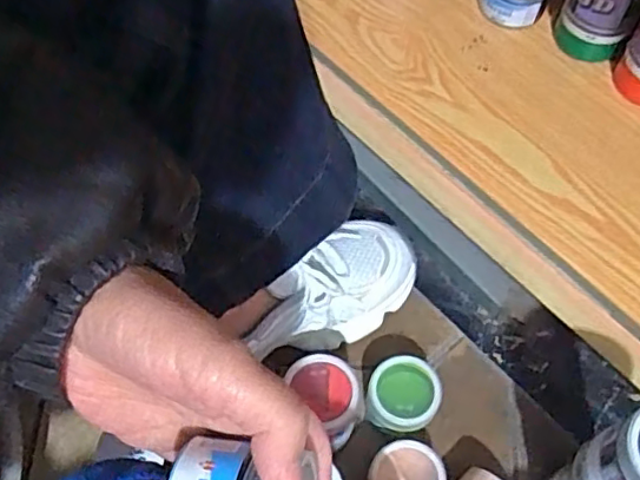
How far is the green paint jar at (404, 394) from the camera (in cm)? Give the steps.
Opposite edges: (402, 354), (402, 433)
True size ~ 6.8 cm
Size in the image = 433 - 354 = 79 px
Focal length ~ 690 px
Depth = focal length * true size / size in the image = 690 * 6.8 / 79 = 59.4 cm
